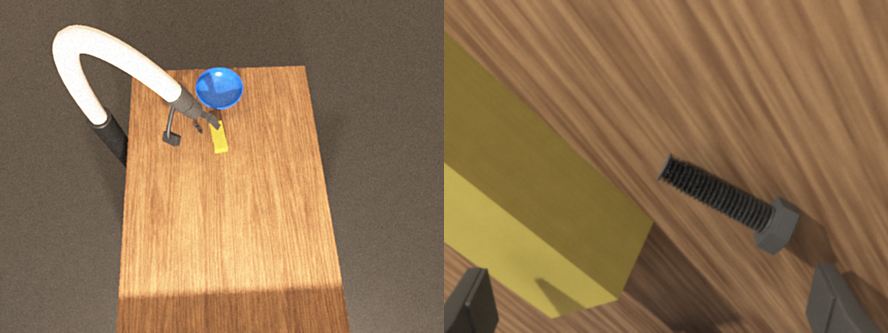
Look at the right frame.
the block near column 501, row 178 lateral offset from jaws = 45 millimeters to the left
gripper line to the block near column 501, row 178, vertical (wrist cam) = 40 millimeters up
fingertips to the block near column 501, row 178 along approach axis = 8 millimeters
